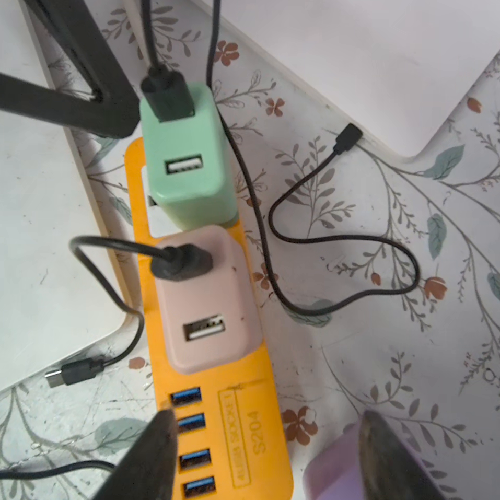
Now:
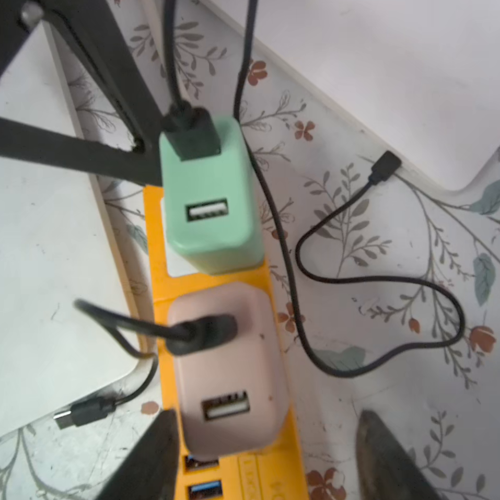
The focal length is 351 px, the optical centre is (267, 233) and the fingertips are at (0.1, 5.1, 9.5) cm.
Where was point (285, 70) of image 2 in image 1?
[256, 51]
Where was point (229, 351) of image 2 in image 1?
[206, 281]
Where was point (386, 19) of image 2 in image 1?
[347, 2]
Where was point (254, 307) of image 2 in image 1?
[227, 245]
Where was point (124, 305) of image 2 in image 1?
[110, 268]
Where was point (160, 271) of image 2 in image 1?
[142, 231]
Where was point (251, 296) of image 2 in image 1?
[224, 236]
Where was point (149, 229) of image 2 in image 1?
[131, 196]
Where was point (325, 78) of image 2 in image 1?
[291, 56]
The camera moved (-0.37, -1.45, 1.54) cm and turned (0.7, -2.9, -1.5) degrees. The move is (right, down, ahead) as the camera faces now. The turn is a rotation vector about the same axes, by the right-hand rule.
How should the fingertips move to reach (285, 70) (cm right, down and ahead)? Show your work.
Same point in image 1: (256, 51)
Lens distortion: small, but non-square pixels can throw off triangulation
Depth: about 19.1 cm
Right of the camera: about 1.0 cm
Down from the camera: about -8.3 cm
Offset = (right, down, depth) - fingertips = (1.0, -8.3, 19.1) - (0.1, 5.1, 9.5) = (0.9, -13.4, 9.6) cm
Between the fingers? no
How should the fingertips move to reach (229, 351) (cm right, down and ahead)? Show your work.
Same point in image 1: (206, 281)
Lens distortion: small
Without the rotation = (206, 281) rotated by (-0.7, 2.9, 1.5) degrees = (223, 284)
Disparity in y = 284 - 351 = -67 px
Pixels from centre = 284 - 233 = 51 px
Depth = (focal length * move down - pixels from centre * move ahead) / disparity = (351 * (-1.45) - 51 * 1.54) / (-67) = (-508.95 - 78.54) / (-67) = -587.49 / (-67) = 8.8 cm
Right of the camera: about -0.9 cm
Down from the camera: about 2.8 cm
Offset = (right, down, depth) - fingertips = (-0.9, 2.8, 8.8) - (0.1, 5.1, 9.5) = (-1.0, -2.3, -0.7) cm
Between the fingers? no
